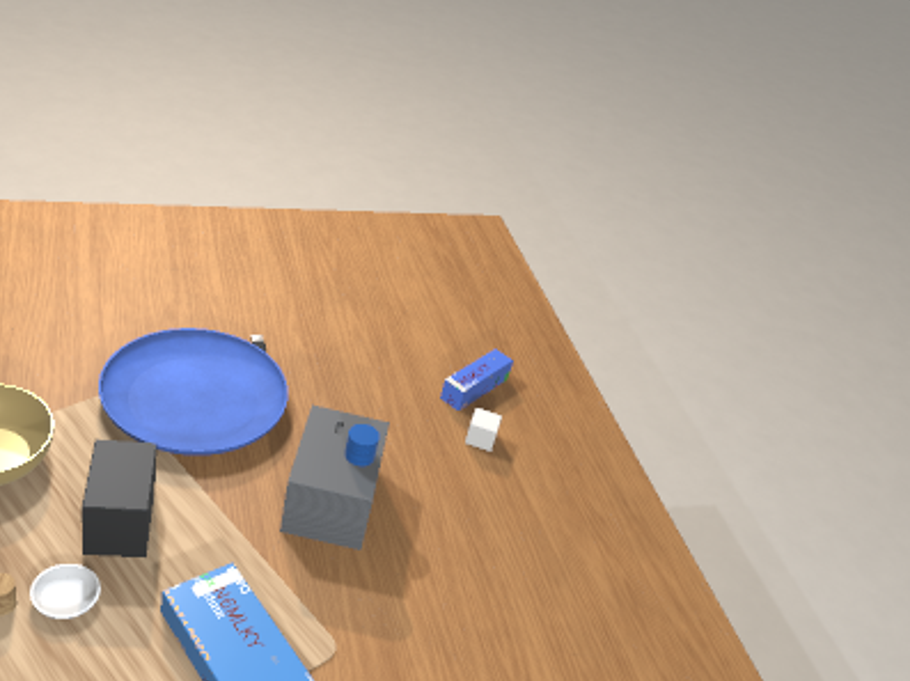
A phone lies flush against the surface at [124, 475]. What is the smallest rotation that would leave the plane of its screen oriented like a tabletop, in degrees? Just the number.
0
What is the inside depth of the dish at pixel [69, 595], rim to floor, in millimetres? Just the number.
8
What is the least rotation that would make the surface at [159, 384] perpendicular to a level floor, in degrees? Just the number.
90
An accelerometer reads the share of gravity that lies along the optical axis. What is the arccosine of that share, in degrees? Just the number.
54
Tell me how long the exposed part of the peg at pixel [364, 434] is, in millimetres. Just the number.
26
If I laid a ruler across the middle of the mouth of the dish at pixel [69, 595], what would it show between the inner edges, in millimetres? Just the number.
49
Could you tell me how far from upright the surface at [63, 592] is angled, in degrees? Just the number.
89
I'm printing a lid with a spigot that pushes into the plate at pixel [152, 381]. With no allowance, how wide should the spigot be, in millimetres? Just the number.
180
